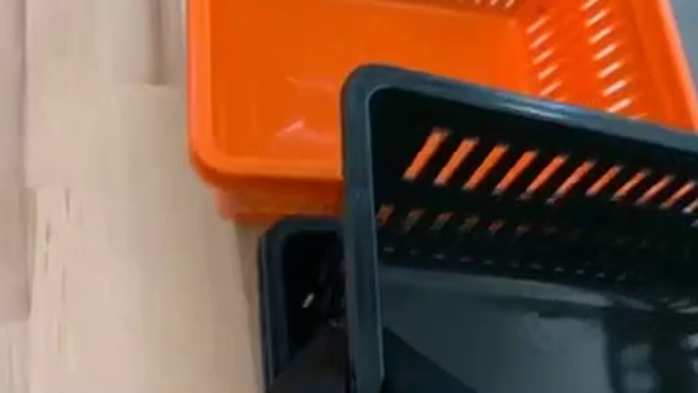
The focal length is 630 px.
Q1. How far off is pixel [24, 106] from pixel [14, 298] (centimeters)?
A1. 11.1 centimeters

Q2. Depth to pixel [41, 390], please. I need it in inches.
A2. 11.7 inches

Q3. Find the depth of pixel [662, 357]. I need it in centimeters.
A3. 19.5 centimeters

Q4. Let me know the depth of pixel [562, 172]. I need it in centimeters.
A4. 15.2 centimeters

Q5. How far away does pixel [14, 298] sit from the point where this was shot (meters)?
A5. 0.307 meters

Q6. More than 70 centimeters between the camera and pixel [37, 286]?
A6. No

